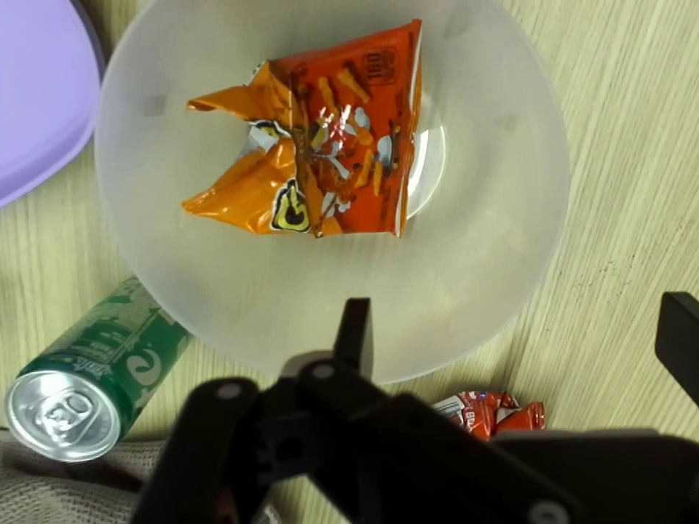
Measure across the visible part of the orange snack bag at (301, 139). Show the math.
Actual size ≈ 8.2 cm
Endpoints: (297, 231), (306, 52)
Apparent size = √((306 - 297)² + (231 - 52)²) = 179 px
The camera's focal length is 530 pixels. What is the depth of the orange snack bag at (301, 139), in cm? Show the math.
Depth = focal length × actual size / apparent size = 530 × 8.2 / 179 = 24.3 cm
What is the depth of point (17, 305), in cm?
34.9
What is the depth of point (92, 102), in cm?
29.2
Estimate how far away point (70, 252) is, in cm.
33.3
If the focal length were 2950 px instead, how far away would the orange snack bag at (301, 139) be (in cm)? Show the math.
Depth = focal length × actual size / apparent size = 2950 × 8.2 / 179 = 135.1 cm
